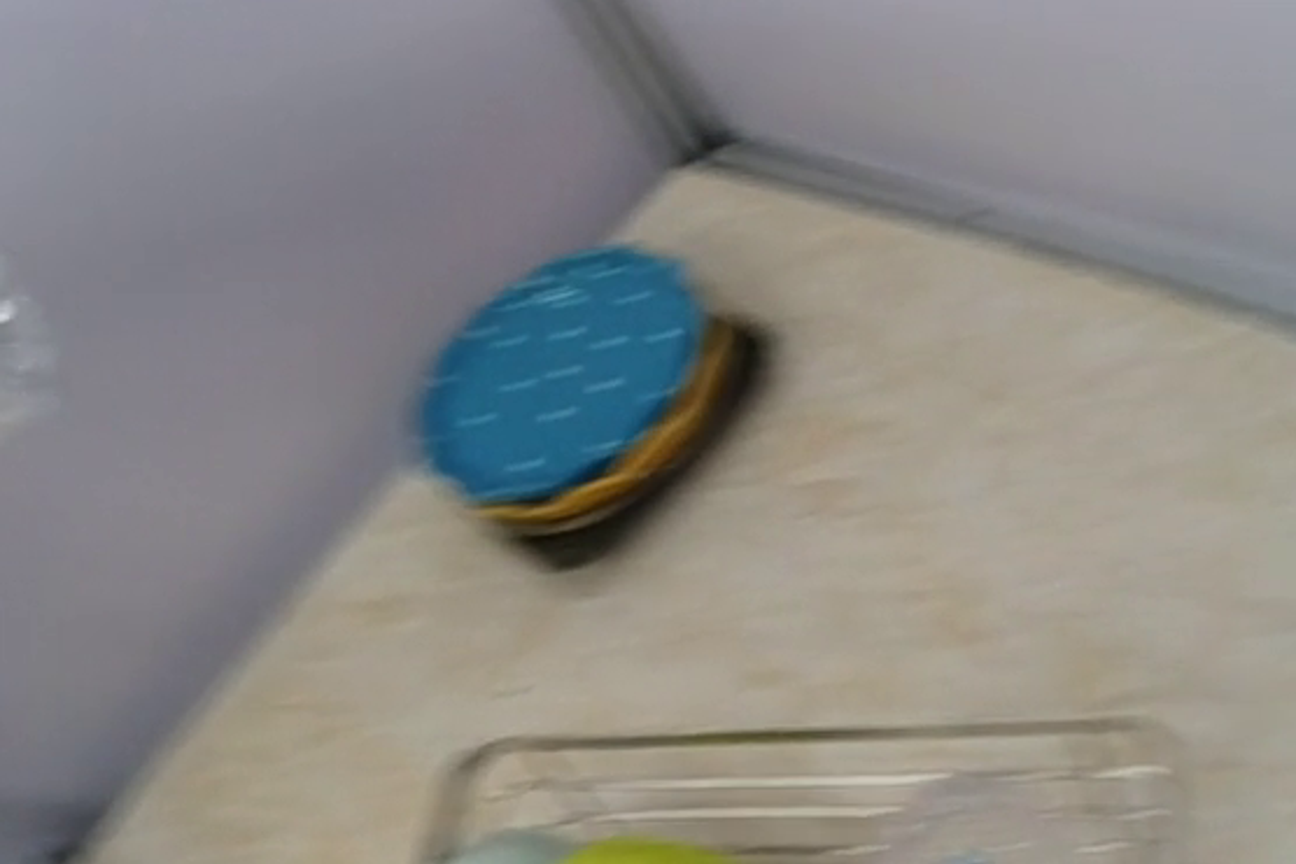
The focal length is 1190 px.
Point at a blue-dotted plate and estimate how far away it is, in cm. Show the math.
Position in the image: (576, 357)
Edges: (449, 478), (676, 263)
Size in the image = sqrt((676 - 449)^2 + (478 - 263)^2) = 313 px
True size ≈ 19.3 cm
Distance from the camera = focal length * true size / size in the image = 1190 * 19.3 / 313 = 73.4 cm
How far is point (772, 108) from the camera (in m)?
0.828
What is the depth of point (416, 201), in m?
0.827
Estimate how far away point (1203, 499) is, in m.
0.543
